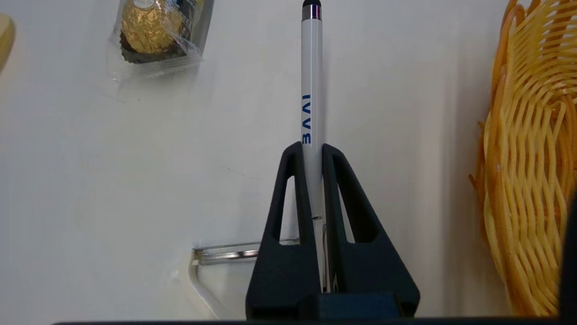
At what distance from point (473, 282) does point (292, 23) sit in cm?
17.1

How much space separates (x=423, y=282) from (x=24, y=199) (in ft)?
0.729

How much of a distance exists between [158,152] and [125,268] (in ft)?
0.211

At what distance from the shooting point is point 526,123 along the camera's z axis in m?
0.137

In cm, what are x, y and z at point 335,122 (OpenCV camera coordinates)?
(2.3, -2.4, 16.1)

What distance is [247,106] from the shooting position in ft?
0.550

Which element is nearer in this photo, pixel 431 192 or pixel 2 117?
pixel 431 192

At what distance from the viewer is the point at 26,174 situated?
17.0 cm

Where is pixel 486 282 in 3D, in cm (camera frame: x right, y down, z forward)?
(9.1, 5.5, 13.6)

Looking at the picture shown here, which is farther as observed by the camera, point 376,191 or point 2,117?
point 2,117

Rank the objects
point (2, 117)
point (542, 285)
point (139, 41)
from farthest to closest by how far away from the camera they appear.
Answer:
point (2, 117) > point (139, 41) > point (542, 285)

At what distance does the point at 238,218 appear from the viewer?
0.153m

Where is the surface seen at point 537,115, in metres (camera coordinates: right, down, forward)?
(0.117, -0.025, 0.138)

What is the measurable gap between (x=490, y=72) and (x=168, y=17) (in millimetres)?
177

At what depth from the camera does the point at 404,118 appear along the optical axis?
0.158 meters

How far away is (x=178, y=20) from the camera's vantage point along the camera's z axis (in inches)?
6.17

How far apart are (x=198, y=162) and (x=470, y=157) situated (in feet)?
0.477

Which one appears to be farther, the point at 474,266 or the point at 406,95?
the point at 406,95

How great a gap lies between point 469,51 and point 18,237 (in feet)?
0.902

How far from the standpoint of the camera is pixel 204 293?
143 millimetres

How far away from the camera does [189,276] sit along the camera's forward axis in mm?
144

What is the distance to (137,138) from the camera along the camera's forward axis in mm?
169

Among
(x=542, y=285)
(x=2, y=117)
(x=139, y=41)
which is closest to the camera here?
(x=542, y=285)
